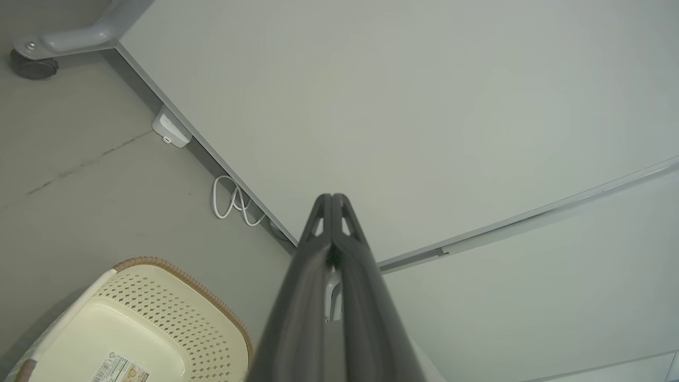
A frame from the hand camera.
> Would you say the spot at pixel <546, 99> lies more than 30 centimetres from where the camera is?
yes
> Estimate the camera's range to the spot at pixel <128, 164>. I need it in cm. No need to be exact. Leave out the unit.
56
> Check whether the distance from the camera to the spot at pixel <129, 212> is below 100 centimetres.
yes
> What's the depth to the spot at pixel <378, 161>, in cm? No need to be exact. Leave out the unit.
70
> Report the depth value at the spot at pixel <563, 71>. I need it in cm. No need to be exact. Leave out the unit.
55
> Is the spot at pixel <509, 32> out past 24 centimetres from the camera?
yes
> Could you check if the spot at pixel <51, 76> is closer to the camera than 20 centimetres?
no
